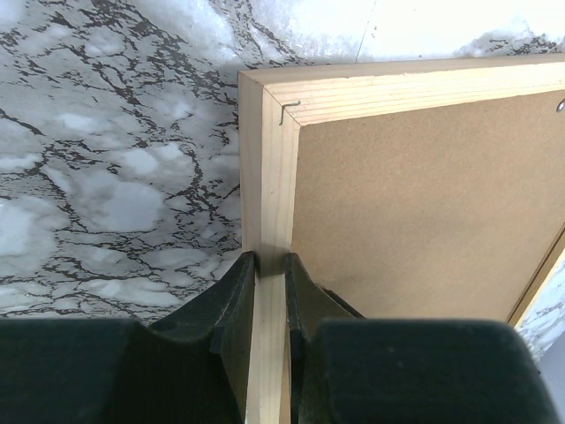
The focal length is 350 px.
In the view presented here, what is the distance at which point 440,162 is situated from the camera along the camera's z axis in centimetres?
18.2

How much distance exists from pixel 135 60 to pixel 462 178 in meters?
0.177

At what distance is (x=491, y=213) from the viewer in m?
0.237

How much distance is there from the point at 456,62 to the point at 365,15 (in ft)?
0.174

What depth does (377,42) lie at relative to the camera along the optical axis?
0.452ft

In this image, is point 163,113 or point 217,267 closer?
point 163,113

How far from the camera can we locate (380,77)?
4.81 inches

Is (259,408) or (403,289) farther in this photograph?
(403,289)

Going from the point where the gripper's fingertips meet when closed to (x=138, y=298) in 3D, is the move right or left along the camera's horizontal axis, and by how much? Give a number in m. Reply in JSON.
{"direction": "left", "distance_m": 0.056}

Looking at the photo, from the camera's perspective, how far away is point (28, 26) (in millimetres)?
87

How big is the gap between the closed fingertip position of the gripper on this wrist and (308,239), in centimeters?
2.4

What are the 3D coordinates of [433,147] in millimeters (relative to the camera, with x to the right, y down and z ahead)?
(74, -34, 173)

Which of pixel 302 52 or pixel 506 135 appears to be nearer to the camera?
pixel 302 52

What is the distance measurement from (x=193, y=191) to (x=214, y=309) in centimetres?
6.1

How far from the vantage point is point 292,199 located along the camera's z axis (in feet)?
0.430

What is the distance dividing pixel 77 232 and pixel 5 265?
0.95 inches

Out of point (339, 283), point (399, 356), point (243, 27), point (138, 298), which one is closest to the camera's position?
point (399, 356)

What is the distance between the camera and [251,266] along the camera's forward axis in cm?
12.7

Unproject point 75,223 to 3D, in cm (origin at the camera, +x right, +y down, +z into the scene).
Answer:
(-7.3, 0.2, 11.8)

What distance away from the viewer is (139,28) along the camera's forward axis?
0.323 ft

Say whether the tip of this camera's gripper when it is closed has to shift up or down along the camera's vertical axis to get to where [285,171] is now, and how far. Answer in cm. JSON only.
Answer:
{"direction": "up", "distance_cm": 3.5}

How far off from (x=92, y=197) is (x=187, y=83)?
1.98 inches

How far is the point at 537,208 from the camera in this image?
265 mm

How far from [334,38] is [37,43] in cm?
9.4

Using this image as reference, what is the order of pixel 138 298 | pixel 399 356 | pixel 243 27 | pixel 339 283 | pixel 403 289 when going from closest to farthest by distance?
pixel 399 356
pixel 243 27
pixel 138 298
pixel 339 283
pixel 403 289

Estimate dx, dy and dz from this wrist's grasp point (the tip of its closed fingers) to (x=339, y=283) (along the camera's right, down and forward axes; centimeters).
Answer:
(3.7, 1.9, 4.7)

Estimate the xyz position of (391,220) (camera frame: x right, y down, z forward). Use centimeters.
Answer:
(5.8, 0.2, 18.8)
